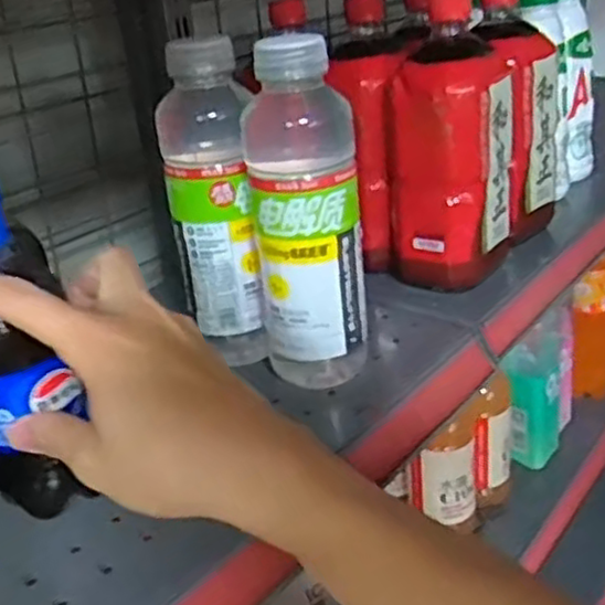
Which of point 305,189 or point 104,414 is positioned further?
point 305,189

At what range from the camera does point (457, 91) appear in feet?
1.712

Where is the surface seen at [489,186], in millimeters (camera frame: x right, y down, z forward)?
(137, -86, 558)

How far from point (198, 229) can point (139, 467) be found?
0.197 meters

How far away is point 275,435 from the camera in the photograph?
0.310 metres

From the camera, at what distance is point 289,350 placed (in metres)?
0.470

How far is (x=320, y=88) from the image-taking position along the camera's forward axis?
426mm

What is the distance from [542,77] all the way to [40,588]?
1.684 feet

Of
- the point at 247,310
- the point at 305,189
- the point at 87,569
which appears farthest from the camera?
the point at 247,310

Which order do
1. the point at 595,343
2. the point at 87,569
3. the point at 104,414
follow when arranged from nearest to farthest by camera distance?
the point at 104,414 < the point at 87,569 < the point at 595,343

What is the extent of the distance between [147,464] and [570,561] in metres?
1.220

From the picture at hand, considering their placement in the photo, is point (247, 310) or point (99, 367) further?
point (247, 310)

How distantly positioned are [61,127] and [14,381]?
282 mm

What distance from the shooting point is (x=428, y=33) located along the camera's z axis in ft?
1.809

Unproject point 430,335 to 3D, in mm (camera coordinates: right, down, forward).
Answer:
(91, 23, 548)

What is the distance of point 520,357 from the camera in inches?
29.97

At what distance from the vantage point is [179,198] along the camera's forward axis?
0.465 metres

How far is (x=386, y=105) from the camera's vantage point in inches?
21.97

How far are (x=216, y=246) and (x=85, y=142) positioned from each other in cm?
19.2

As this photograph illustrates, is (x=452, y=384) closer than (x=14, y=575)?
No

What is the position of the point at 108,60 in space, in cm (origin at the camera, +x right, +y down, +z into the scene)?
(-17.2, -21.5, 66.7)

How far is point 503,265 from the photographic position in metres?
0.632

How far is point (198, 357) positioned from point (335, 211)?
0.145 meters
